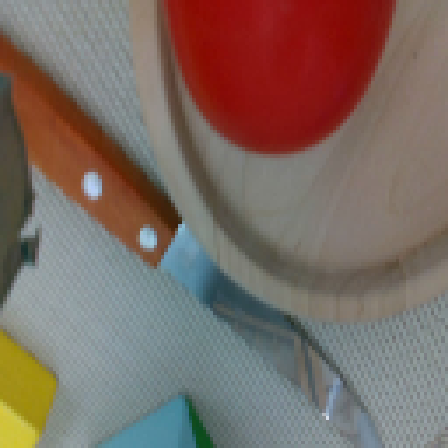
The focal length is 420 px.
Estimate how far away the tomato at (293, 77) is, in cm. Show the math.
Actual size ≈ 3.8 cm
Edge pixels: (187, 77), (369, 77)
Apparent size = 369 - 187 = 182 px
Depth = focal length · actual size / apparent size = 420 · 3.8 / 182 = 8.8 cm
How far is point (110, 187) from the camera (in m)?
0.134
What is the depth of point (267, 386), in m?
0.166
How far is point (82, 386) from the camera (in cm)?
16.8
